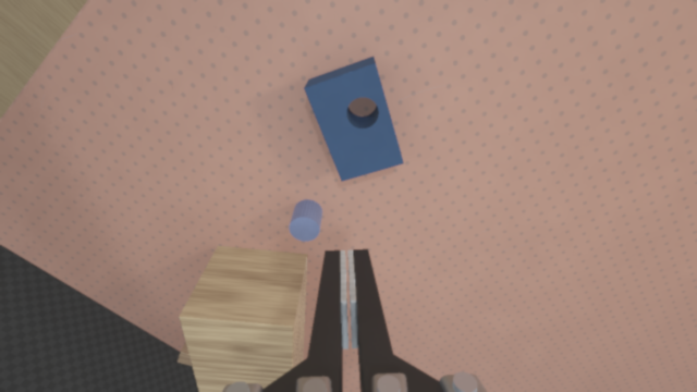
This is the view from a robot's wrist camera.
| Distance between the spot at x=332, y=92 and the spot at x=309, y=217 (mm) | 97 mm |
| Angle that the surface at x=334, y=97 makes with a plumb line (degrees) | 90 degrees |
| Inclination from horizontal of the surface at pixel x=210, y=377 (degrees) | 0 degrees |
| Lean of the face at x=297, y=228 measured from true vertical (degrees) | 90 degrees |
